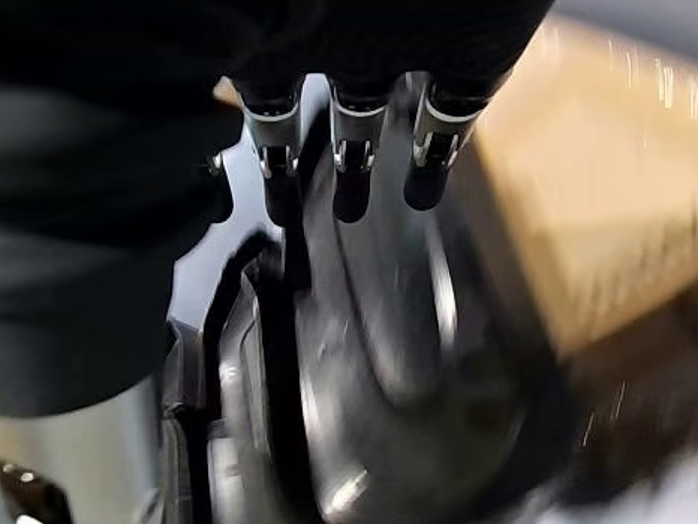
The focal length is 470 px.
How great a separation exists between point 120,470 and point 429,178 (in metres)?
0.122

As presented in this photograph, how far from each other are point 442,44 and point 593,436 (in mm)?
124

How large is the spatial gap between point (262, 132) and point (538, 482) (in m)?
0.136

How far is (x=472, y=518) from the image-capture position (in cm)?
14.7

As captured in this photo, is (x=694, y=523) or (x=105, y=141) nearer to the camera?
(x=105, y=141)

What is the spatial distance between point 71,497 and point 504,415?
0.126 meters

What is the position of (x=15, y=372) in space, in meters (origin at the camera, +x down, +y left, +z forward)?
(0.012, 0.038, 0.051)

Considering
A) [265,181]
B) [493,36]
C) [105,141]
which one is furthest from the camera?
[265,181]

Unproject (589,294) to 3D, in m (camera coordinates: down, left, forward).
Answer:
(0.011, -0.081, 0.165)

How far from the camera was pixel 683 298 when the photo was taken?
0.152m

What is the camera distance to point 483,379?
0.161 meters

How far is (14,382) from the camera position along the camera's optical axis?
5.2 centimetres

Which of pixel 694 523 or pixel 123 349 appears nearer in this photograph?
pixel 123 349

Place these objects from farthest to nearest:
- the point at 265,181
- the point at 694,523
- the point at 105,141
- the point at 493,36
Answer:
the point at 265,181 → the point at 694,523 → the point at 493,36 → the point at 105,141

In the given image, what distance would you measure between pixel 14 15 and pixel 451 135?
0.398 ft

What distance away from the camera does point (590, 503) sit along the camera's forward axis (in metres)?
0.138

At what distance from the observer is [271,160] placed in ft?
0.514

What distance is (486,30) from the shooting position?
84 mm

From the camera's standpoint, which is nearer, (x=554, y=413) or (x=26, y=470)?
(x=26, y=470)

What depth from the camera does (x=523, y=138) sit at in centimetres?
20.8

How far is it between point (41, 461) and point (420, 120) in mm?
124

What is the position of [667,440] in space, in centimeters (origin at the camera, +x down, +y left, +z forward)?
(5.1, -9.1, 13.7)

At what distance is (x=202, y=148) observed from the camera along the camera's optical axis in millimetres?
58
